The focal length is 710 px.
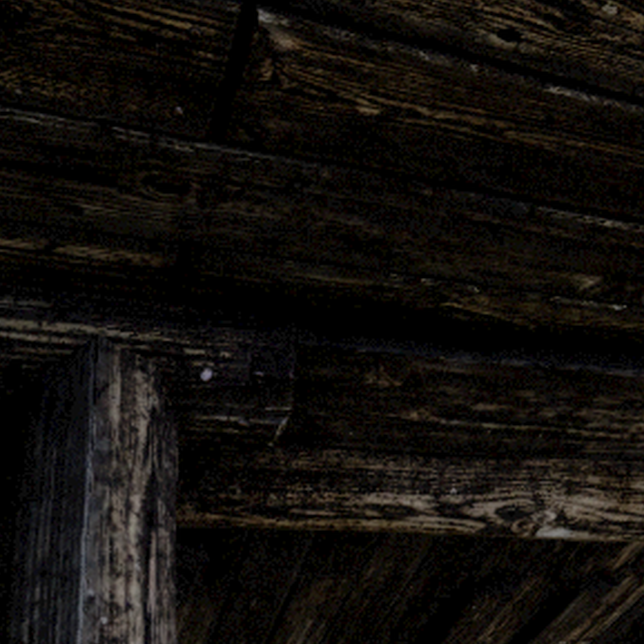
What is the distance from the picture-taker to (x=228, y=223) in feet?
5.01

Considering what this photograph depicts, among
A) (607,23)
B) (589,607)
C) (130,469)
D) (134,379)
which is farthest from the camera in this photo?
(589,607)

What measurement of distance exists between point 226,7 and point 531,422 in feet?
5.21

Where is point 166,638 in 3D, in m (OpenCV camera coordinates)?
(-0.30, 0.60, 1.44)

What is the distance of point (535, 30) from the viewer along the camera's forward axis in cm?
121

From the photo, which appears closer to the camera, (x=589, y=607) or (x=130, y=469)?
(x=130, y=469)

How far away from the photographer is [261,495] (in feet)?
6.97

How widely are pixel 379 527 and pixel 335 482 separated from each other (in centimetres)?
26

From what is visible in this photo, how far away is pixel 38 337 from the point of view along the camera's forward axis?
5.30ft

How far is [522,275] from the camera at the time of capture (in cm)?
180

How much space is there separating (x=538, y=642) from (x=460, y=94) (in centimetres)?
293

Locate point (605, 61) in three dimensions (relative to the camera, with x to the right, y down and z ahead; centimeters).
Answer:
(53, -49, 128)

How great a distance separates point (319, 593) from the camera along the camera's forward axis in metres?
2.84

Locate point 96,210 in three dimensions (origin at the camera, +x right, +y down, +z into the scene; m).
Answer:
(-0.46, -0.23, 1.46)

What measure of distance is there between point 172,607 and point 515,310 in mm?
1112

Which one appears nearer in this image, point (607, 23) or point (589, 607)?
point (607, 23)

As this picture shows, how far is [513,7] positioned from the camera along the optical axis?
1168 mm

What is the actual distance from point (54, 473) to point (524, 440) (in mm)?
1421

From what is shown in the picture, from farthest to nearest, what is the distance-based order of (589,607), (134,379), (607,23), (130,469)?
1. (589,607)
2. (134,379)
3. (130,469)
4. (607,23)

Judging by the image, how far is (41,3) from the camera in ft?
3.55

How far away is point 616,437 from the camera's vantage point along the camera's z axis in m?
2.35

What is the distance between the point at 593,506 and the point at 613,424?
1.06 ft
